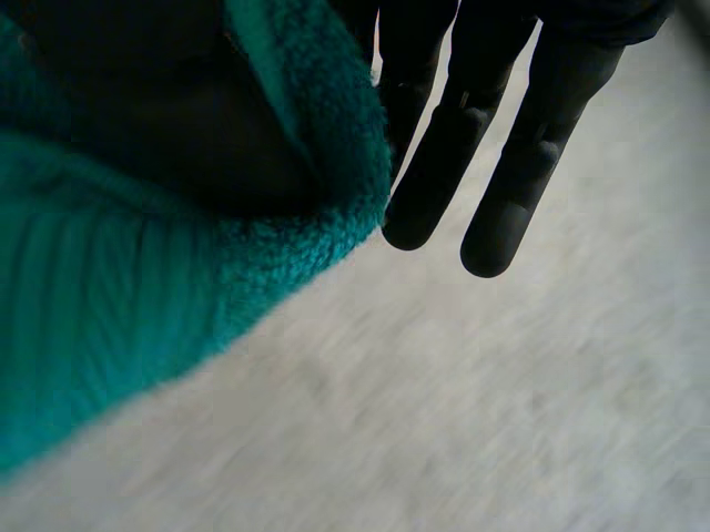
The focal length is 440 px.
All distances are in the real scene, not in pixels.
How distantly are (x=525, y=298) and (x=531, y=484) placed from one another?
0.25m

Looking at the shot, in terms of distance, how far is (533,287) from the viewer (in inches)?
25.91

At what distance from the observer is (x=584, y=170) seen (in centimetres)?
75.9

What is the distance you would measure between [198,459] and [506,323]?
436mm

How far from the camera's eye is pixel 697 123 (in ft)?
2.87

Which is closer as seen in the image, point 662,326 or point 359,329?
point 359,329

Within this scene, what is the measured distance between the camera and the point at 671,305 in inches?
28.46

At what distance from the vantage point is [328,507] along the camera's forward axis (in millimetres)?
484

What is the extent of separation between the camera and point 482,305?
623 millimetres

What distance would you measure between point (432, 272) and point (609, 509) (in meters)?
0.40

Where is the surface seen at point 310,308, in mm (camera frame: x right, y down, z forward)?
(-51, 58, 550)

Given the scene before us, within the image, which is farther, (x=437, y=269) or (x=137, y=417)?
(x=437, y=269)

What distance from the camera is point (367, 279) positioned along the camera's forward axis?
0.58m

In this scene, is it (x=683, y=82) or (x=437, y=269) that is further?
(x=683, y=82)

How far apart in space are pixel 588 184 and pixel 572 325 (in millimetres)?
260

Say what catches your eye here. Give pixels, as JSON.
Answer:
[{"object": "towel", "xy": [133, 299]}]

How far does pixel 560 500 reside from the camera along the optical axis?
568mm

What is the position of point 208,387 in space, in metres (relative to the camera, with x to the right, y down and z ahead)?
(-0.159, 0.139, 0.485)
